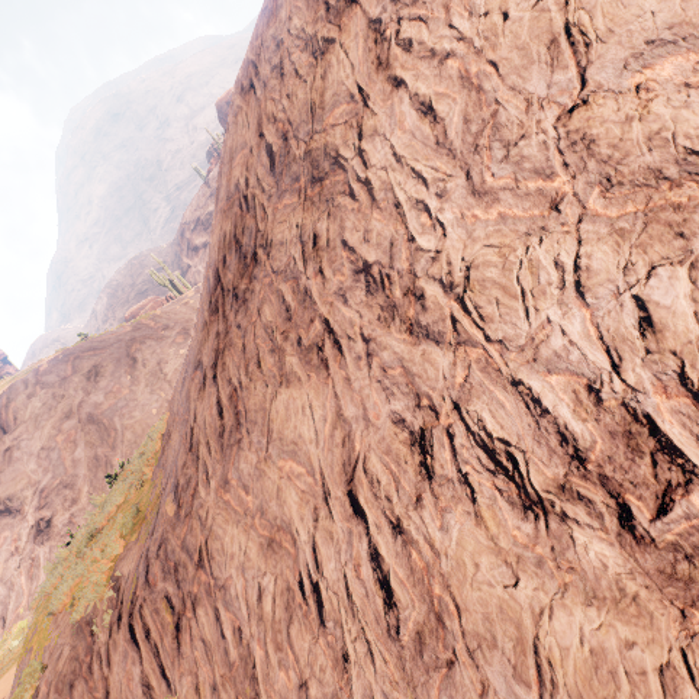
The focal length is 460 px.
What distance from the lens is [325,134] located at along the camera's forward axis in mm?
5378

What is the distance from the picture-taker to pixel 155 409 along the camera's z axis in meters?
22.5

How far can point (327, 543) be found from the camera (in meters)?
4.22

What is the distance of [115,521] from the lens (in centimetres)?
878

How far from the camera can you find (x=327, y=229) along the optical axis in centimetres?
509

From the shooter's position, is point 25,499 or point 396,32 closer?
point 396,32

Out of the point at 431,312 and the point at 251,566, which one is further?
the point at 251,566

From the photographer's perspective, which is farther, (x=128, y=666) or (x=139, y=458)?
(x=139, y=458)

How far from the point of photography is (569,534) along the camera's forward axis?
278cm

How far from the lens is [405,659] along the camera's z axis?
335 cm

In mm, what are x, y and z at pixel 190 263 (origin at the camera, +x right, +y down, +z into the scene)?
(-19871, -10775, 56781)

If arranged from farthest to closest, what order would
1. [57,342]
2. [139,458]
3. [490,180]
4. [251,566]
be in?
1. [57,342]
2. [139,458]
3. [251,566]
4. [490,180]

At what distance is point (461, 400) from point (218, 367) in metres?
4.18

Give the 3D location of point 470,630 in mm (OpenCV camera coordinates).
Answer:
(775, 1812, 3068)

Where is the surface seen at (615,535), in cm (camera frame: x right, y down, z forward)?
(144, 101, 260)

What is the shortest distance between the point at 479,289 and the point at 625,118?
4.45 ft

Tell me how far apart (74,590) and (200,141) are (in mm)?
82654

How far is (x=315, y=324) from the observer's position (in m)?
4.96

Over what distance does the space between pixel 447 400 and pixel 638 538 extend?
1416 millimetres

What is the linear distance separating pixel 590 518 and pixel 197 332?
6923 millimetres

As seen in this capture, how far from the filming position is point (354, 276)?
15.0 feet

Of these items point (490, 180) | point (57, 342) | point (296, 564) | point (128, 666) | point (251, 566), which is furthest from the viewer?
point (57, 342)

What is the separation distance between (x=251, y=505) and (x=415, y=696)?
8.43ft
